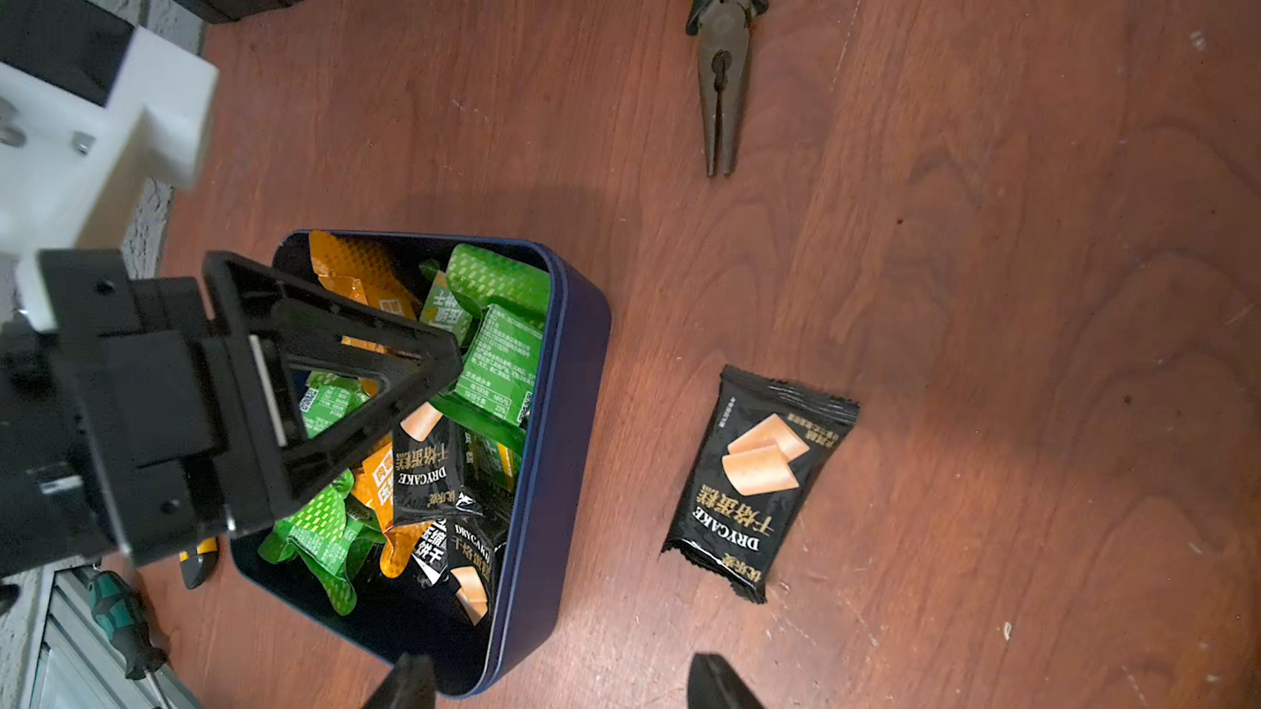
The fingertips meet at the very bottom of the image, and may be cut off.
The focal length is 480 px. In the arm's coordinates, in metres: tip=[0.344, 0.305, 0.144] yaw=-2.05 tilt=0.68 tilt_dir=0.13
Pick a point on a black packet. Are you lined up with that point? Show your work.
Black packet: pixel (729, 527)
Going straight down, the gripper lands at: (694, 561)
Gap right in the image ≈ 0.017 m
Gap up in the image ≈ 0.018 m
Image right, in the arm's axes = (cos(yaw), sin(yaw)) = (cos(-2.05), sin(-2.05)) = (-0.461, -0.887)
Image up, in the arm's axes = (-sin(yaw), cos(yaw)) = (0.887, -0.461)
Move = gap right * image right + gap up * image up = 0.017 * (-0.461, -0.887) + 0.018 * (0.887, -0.461) = (0.008, -0.023) m
Target = tip + move = (0.344, 0.305) + (0.008, -0.023) = (0.352, 0.282) m
Length of the move = sqrt(0.008^2 + (-0.023)^2) = 0.024 m
Lined up (within 0.02 m)? 0.024 >= 0.02, so no
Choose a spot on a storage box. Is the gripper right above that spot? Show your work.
Storage box: pixel (451, 647)
Going straight down, the gripper lands at: (694, 561)
Gap right in the image ≈ -0.115 m
Gap up in the image ≈ -0.046 m
Image right, in the arm's axes = (cos(yaw), sin(yaw)) = (cos(-2.05), sin(-2.05)) = (-0.461, -0.887)
Image up, in the arm's axes = (-sin(yaw), cos(yaw)) = (0.887, -0.461)
Move = gap right * image right + gap up * image up = -0.115 * (-0.461, -0.887) + (-0.046) * (0.887, -0.461) = (0.012, 0.123) m
Target = tip + move = (0.344, 0.305) + (0.012, 0.123) = (0.356, 0.428) m
Length of the move = sqrt(0.012^2 + 0.123^2) = 0.124 m
Lined up (within 0.02 m)? 0.124 >= 0.02, so no
